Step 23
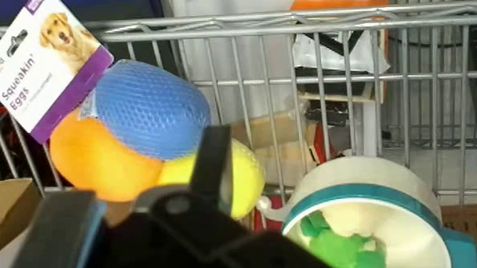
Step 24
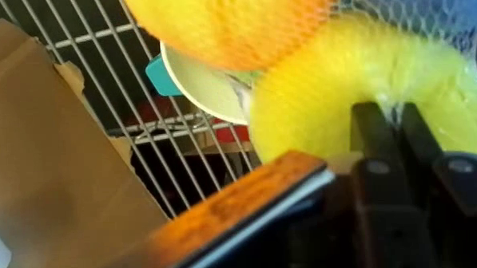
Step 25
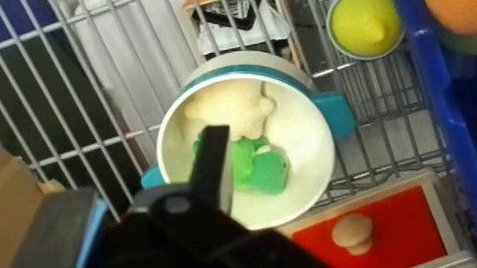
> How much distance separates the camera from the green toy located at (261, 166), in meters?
0.448
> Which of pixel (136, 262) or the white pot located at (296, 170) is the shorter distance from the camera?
pixel (136, 262)
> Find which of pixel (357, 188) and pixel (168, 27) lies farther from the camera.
pixel (168, 27)
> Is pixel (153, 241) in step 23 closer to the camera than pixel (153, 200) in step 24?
Yes.
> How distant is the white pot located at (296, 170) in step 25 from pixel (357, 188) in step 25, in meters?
0.065
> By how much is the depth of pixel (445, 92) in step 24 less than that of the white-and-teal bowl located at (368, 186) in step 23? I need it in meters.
0.241
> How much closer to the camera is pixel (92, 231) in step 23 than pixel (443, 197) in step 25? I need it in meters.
0.338
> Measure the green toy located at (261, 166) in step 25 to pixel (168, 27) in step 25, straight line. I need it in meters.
0.435
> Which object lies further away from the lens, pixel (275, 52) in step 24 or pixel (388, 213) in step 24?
pixel (275, 52) in step 24
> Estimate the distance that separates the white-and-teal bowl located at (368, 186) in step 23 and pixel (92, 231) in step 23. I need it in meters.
0.313
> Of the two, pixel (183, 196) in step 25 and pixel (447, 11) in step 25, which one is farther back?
pixel (447, 11) in step 25
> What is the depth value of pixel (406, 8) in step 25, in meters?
0.290
